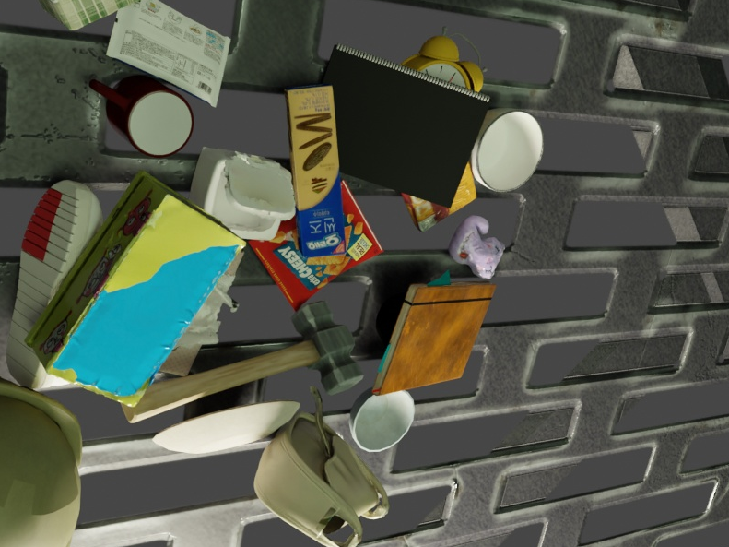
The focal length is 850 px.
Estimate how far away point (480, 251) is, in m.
1.221
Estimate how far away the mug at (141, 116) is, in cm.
90.3
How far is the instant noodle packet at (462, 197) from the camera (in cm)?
113.8
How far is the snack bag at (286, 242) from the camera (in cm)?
110.0
